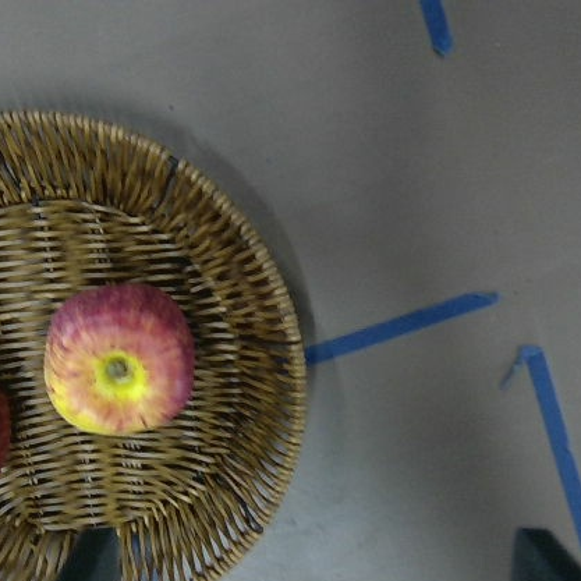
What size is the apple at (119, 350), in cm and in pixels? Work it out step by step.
True span ≈ 6.5 cm
Endpoints: (119, 284), (119, 434)
Span in pixels = 434 − 284 = 150 px
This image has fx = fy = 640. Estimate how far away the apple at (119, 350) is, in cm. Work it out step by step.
Depth = focal length × true span ÷ span in pixels = 640 × 6.5 ÷ 150 = 27.7 cm
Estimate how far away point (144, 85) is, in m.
0.32
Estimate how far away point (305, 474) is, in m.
0.35
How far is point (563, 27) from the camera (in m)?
0.31
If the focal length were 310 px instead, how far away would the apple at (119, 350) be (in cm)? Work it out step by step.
Depth = focal length × true span ÷ span in pixels = 310 × 6.5 ÷ 150 = 13.4 cm
